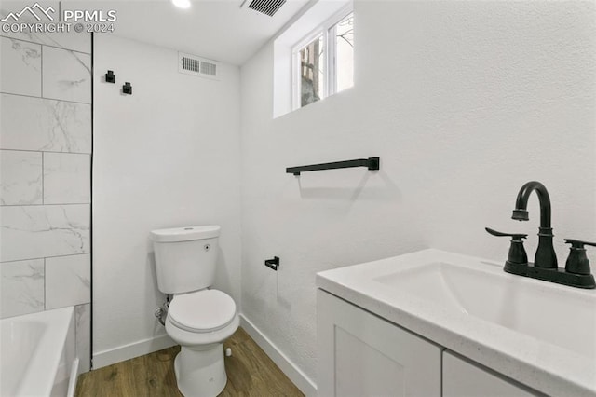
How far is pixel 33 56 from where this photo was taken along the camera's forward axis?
1624 millimetres

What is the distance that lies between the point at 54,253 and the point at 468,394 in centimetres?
214

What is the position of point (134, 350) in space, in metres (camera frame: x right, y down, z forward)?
(-1.13, 1.05, 1.93)

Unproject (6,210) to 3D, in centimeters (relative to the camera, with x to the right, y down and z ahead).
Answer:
(-163, 7, 156)

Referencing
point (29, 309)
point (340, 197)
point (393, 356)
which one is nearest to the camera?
point (393, 356)

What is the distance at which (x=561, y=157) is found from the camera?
2.28 feet

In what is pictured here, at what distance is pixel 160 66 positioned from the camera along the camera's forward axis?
6.61 feet

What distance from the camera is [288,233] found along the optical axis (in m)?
1.75

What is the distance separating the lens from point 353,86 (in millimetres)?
1274

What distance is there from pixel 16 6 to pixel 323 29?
5.58 feet

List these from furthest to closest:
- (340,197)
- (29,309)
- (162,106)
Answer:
(162,106) > (29,309) > (340,197)

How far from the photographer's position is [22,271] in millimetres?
1607

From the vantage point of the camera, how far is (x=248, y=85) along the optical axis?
222 centimetres

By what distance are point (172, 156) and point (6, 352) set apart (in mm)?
1389

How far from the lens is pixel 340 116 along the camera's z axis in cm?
135

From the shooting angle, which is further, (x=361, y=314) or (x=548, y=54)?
(x=548, y=54)

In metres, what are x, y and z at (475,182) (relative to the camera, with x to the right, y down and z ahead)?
(0.54, -0.05, 0.86)

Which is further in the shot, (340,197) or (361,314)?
(340,197)

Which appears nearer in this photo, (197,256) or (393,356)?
(393,356)

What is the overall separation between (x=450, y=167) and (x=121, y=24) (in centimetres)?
203

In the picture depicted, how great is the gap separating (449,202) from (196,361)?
4.95 feet

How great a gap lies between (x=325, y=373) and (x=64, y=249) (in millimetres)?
1823

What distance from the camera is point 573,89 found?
2.21ft
